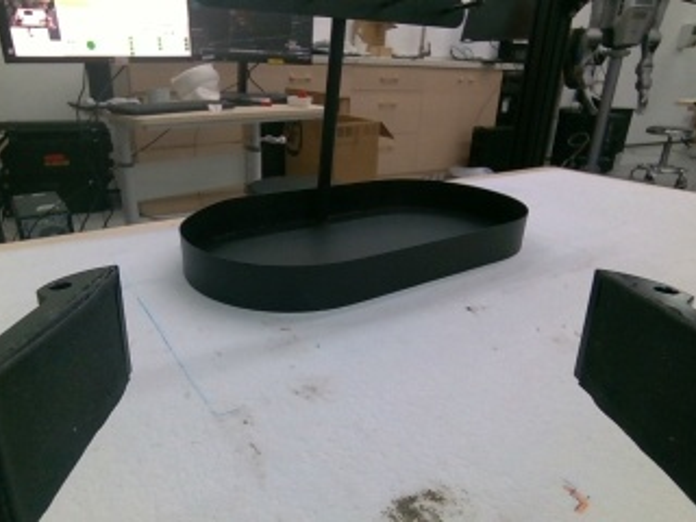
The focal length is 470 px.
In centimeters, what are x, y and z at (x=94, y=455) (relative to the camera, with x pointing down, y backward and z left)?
(7.3, -16.9, 9.5)

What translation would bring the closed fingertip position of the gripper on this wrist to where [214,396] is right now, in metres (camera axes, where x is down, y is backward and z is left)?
(0.053, -0.091, 0.059)

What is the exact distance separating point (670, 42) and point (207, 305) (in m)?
5.181

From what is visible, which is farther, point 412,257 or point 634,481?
point 412,257

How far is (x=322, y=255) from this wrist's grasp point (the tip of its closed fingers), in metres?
0.253

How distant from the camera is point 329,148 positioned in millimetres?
407

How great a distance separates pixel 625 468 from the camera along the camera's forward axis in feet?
0.608

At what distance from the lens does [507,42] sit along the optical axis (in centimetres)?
346.3

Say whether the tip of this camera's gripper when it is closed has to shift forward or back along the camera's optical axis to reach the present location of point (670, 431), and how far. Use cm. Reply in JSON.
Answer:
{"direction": "back", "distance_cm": 3.6}

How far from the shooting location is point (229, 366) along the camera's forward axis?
8.94 inches

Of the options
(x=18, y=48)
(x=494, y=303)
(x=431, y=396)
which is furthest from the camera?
(x=18, y=48)

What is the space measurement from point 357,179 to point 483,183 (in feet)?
6.185

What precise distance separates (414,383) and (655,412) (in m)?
0.148

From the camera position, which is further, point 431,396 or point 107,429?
point 431,396

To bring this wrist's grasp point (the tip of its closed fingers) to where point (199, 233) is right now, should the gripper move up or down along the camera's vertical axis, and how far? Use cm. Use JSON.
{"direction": "up", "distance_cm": 2.8}

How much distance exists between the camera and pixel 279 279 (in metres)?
0.271

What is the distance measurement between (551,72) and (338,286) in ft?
4.584

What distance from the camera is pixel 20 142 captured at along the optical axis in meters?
2.239

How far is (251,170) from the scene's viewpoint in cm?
205.2

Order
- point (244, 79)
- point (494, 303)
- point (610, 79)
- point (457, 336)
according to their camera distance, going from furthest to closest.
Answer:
point (610, 79) > point (244, 79) > point (494, 303) > point (457, 336)

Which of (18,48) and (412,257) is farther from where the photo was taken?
(18,48)

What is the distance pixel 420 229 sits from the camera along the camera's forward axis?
0.436 meters

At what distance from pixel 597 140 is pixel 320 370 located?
12.720 feet

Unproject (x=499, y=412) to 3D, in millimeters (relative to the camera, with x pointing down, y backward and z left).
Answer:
(65, -210, -65)

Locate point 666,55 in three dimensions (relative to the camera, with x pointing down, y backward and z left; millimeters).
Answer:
(-1754, -4262, -2702)

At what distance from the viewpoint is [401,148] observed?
3.224 m

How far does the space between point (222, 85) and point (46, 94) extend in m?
1.215
